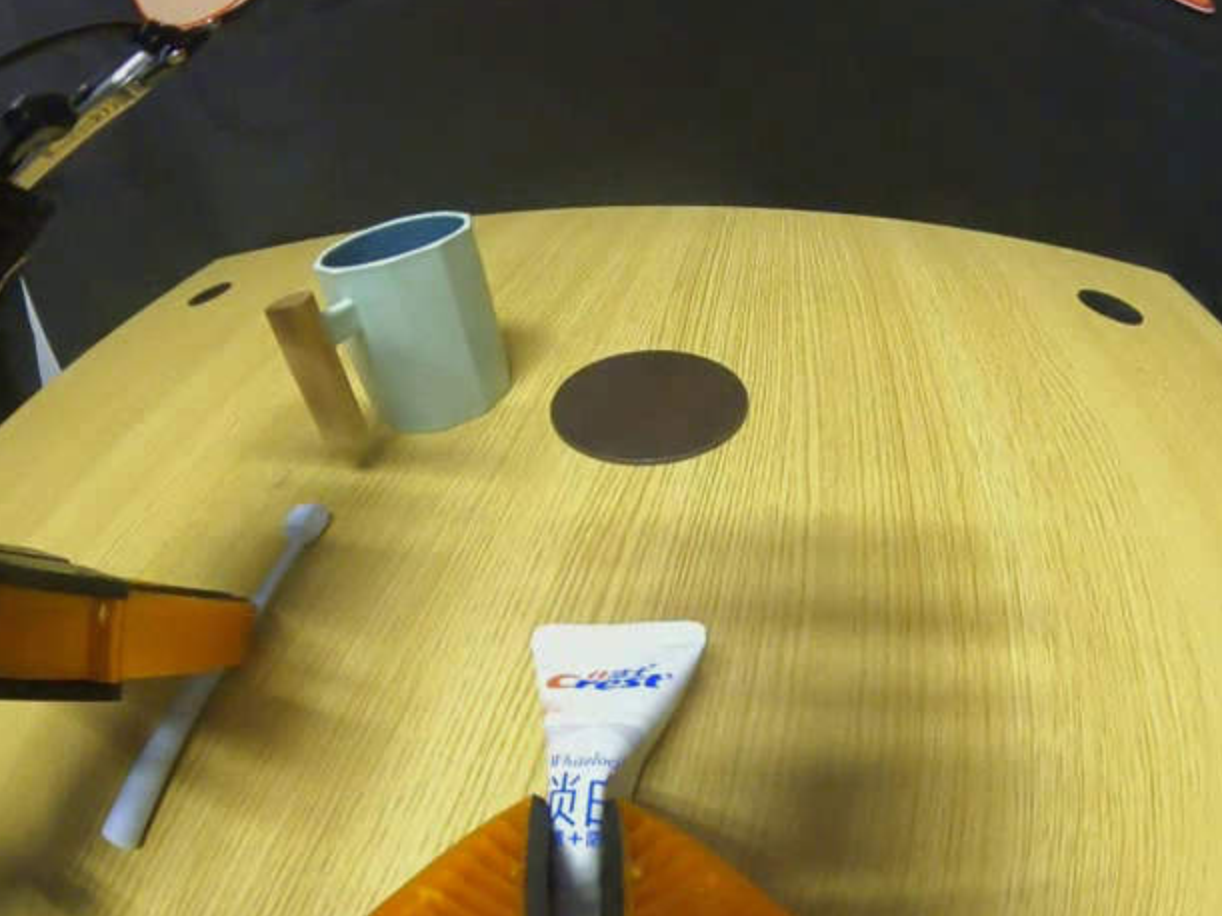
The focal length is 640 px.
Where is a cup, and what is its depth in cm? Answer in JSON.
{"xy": [405, 283], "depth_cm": 23.5}
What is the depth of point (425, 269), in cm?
23.4
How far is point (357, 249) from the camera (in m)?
0.27
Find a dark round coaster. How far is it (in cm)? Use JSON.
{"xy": [653, 403], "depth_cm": 28.1}
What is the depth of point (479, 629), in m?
0.21
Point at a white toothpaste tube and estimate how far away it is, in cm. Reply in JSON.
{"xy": [609, 667], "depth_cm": 17.5}
